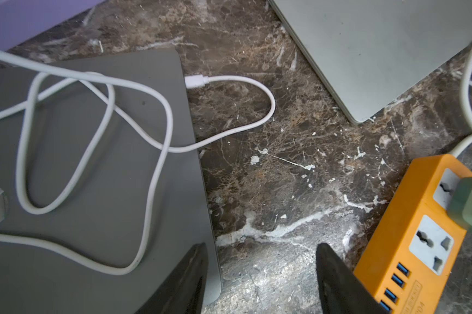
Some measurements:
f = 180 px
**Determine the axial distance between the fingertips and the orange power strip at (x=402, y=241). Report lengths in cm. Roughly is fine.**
4 centimeters forward.

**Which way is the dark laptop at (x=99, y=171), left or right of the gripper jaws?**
I'd say left.

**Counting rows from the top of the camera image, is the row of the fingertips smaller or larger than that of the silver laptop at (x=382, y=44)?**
The row number is larger for the fingertips.

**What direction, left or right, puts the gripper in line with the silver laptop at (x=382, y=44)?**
Going by the photo, right.

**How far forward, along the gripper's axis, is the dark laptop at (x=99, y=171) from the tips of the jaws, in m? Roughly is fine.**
0.06 meters along the approach axis.

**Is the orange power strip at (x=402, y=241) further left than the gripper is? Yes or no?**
No

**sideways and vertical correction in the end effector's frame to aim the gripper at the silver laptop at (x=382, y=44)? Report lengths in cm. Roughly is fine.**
To center the silver laptop at (x=382, y=44) on the tool axis, the gripper moves 14 centimeters right and 9 centimeters up.

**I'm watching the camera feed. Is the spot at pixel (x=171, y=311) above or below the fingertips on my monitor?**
In the frame, the spot at pixel (x=171, y=311) is below the fingertips.

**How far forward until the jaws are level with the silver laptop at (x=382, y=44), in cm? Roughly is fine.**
About 17 centimeters, forward only.

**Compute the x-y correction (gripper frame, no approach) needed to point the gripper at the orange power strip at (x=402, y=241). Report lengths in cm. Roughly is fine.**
It's 12 centimeters right and 4 centimeters down in the gripper's frame.

